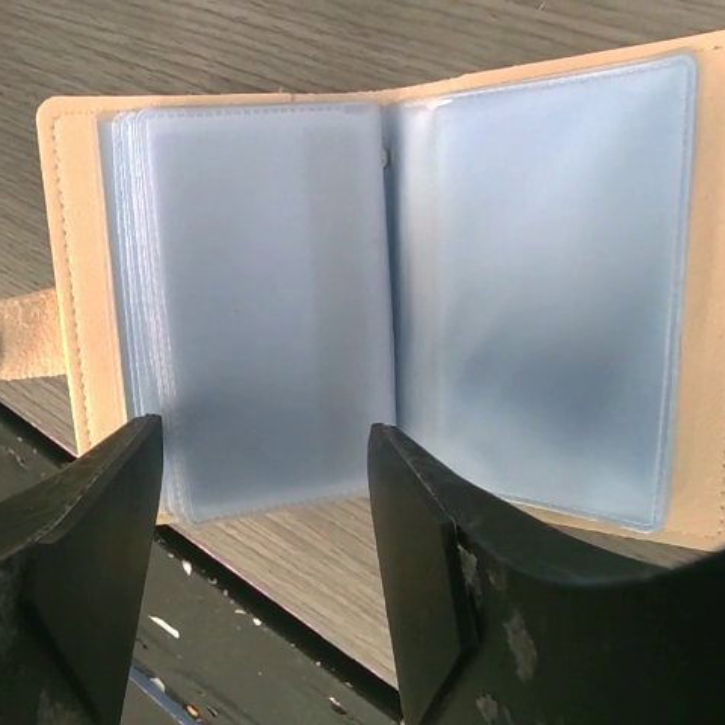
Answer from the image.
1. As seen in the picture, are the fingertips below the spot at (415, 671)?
no
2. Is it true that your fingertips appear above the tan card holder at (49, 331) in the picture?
no
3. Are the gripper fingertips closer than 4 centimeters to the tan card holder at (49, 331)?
no
